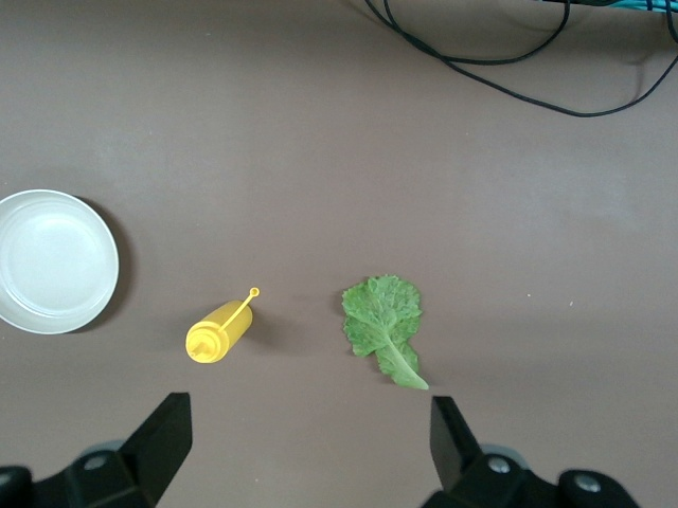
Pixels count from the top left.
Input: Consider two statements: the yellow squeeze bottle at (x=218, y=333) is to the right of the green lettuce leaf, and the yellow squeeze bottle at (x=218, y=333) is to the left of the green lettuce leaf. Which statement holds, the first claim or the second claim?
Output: The second claim.
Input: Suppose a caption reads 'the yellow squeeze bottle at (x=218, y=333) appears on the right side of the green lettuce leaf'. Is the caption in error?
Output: Yes.
